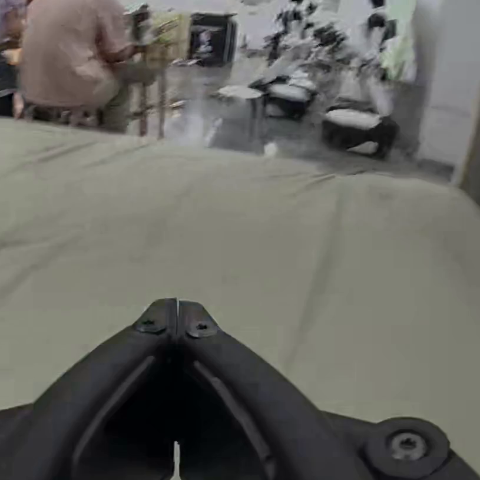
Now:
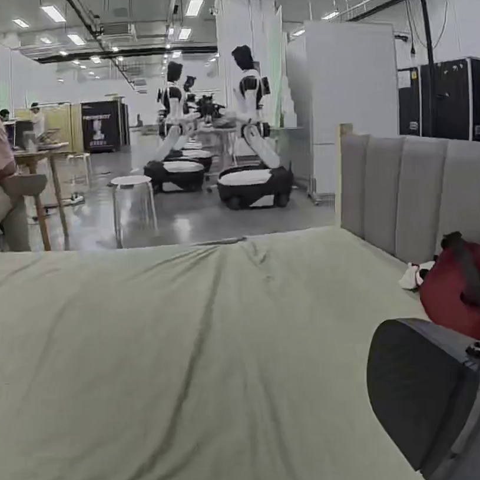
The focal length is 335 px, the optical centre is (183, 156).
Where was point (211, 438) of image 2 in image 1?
[334, 377]
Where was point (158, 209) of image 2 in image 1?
[259, 129]
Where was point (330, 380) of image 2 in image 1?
[451, 340]
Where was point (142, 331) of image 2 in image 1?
[263, 239]
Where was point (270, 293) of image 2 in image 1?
[393, 232]
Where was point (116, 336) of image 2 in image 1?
[233, 238]
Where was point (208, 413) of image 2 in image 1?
[332, 346]
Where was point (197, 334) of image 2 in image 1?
[321, 255]
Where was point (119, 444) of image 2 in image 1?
hidden
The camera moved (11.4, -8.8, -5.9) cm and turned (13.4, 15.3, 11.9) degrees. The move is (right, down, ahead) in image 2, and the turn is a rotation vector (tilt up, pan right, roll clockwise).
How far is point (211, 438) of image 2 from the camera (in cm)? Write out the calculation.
Same point in image 1: (334, 377)
Lens distortion: too large to triangulate
Depth by eye ≈ 34.7 cm
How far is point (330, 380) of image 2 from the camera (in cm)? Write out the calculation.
Same point in image 1: (451, 340)
Lens distortion: too large to triangulate
Depth by eye ≈ 43.0 cm
